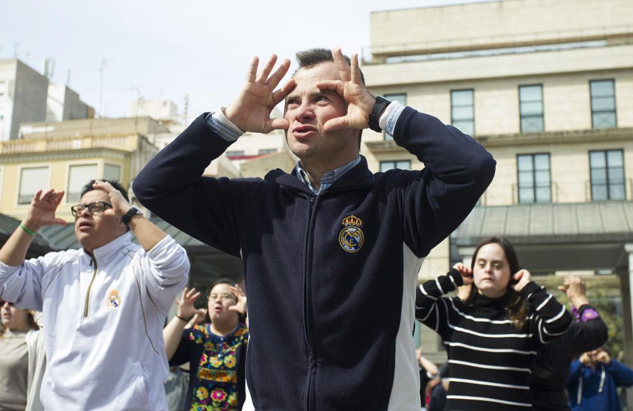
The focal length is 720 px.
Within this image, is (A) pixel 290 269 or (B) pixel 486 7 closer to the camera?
(A) pixel 290 269

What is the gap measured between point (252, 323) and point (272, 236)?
361 mm

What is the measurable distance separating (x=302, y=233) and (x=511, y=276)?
320 centimetres

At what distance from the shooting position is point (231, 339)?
21.2 ft

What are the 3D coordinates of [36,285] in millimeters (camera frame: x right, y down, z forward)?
(-1954, 559, 5031)

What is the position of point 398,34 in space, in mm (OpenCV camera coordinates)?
(4660, -9734, 41000)

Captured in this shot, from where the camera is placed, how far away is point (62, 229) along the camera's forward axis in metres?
20.1

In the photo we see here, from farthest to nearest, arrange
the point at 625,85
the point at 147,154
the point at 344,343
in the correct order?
the point at 147,154 > the point at 625,85 > the point at 344,343

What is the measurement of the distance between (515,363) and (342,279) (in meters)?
2.86

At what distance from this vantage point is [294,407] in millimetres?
2652

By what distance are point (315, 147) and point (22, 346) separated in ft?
16.1

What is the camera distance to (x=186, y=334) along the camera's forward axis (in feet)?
21.7

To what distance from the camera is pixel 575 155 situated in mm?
35500

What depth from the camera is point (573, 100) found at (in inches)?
1422

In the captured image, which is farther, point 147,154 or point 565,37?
point 147,154

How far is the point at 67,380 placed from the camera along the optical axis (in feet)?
14.5

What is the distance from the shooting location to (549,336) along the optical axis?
5.24 metres

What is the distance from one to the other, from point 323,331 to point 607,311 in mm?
38675

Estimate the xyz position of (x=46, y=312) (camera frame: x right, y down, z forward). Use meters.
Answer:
(-1.79, 0.71, 4.79)

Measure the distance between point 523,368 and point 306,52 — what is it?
308 cm

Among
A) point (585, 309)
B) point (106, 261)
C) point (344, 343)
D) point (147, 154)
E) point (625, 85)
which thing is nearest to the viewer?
point (344, 343)

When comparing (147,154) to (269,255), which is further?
(147,154)

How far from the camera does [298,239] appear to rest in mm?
2869
